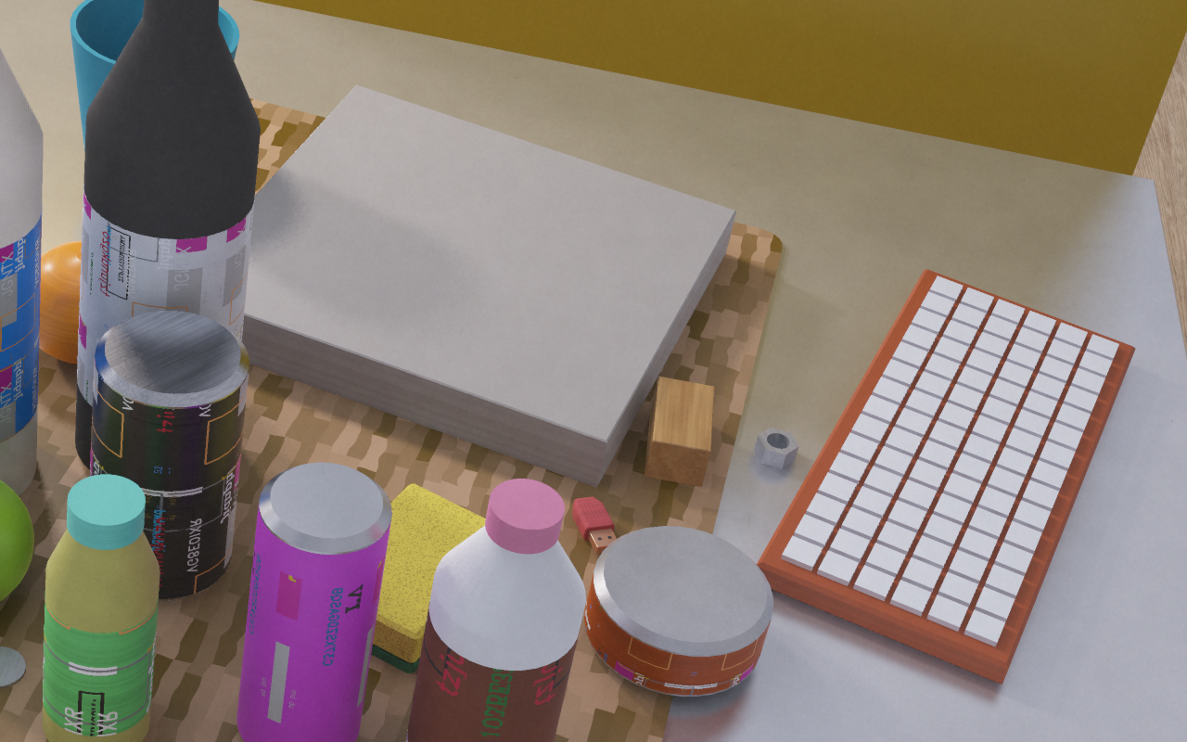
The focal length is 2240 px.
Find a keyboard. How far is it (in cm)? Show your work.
Location: (950, 475)
Endpoints: (837, 423), (1068, 516)
Apparent size = √((1068 - 837)² + (516 - 423)²) = 249 px
Real size ≈ 12.9 cm
Depth = focal length × real size / apparent size = 2240 × 12.9 / 249 = 116.0 cm
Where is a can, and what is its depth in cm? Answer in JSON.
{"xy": [678, 610], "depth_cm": 102.2}
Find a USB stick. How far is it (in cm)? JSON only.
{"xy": [593, 522], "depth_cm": 109.9}
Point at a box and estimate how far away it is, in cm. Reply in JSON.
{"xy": [474, 280], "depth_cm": 120.2}
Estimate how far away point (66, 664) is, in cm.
91.0
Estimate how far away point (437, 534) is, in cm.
105.0
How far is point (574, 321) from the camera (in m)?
1.189
